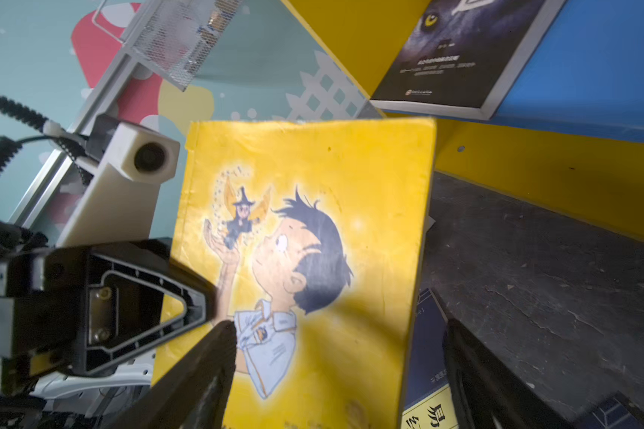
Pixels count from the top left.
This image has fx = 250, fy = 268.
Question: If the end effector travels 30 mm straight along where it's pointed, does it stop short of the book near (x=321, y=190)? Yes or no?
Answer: yes

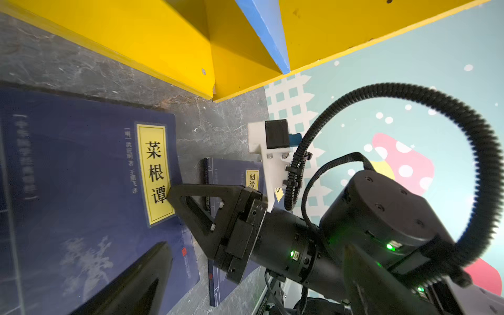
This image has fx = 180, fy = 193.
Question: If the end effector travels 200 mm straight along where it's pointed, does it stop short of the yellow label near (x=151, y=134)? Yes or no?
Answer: no

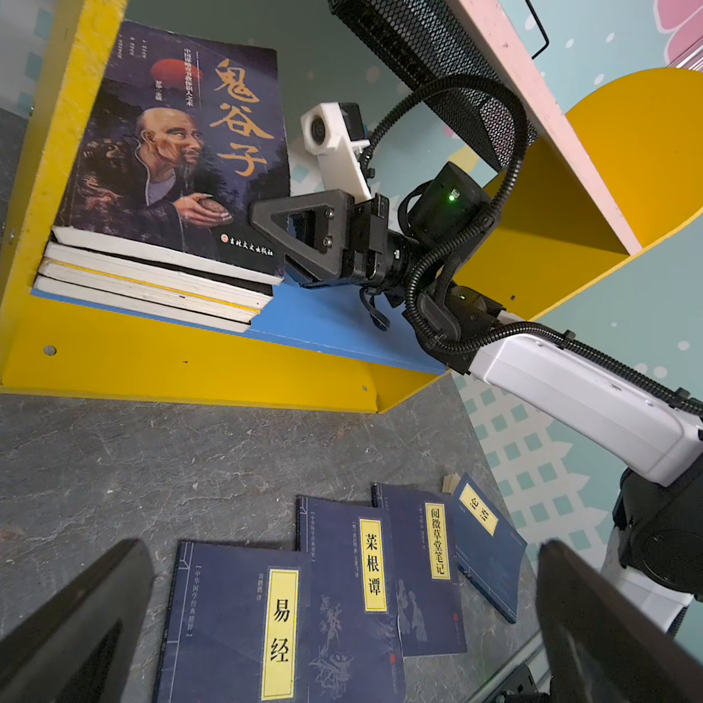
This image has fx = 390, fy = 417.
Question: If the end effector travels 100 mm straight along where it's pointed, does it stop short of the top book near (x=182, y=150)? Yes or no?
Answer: yes

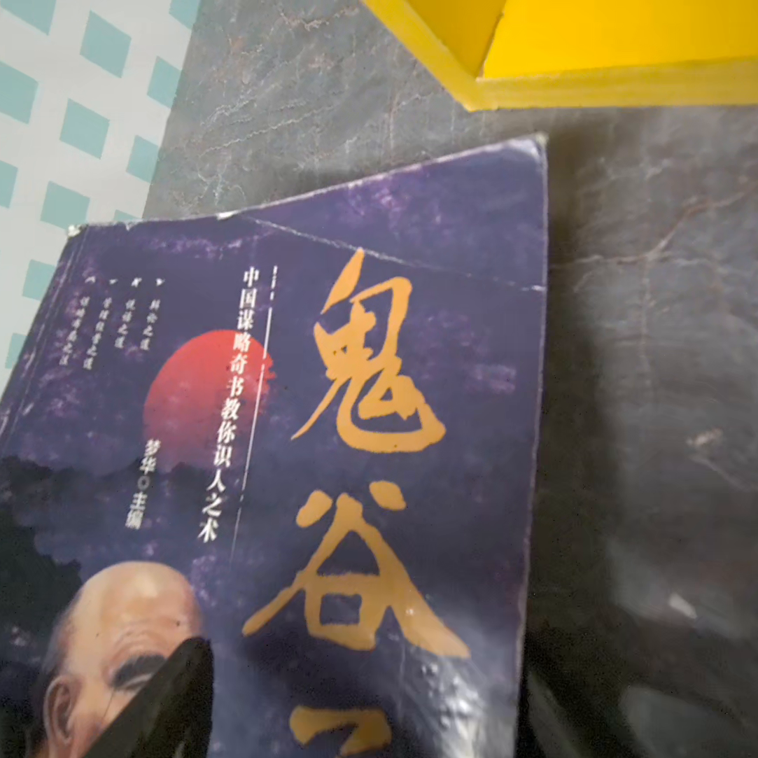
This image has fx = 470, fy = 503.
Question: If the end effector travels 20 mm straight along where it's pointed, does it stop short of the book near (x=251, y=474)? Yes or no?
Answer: yes

